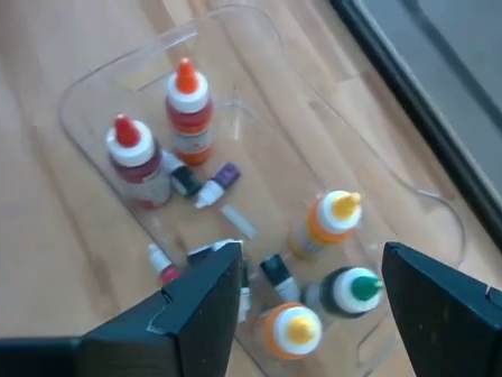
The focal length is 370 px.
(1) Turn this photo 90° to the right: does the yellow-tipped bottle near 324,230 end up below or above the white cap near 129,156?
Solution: Below
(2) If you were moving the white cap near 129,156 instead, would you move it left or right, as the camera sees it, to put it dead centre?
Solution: Right
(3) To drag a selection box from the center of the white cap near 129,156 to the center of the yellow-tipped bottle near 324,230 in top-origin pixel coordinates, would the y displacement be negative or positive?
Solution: Positive
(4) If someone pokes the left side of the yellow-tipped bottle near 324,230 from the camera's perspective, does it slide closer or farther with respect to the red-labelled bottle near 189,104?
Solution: Farther
